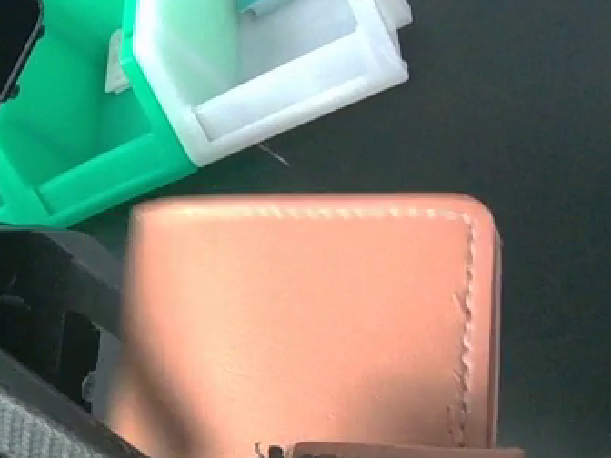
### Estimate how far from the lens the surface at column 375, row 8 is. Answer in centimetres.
30.9 centimetres.

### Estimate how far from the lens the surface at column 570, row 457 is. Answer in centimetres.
24.4 centimetres.

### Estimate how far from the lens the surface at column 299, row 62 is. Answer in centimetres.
33.3 centimetres.

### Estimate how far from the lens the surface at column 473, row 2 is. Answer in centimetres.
35.1 centimetres.

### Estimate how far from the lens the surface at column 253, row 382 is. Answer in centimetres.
11.9 centimetres.

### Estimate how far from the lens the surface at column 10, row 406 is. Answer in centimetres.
10.7 centimetres.

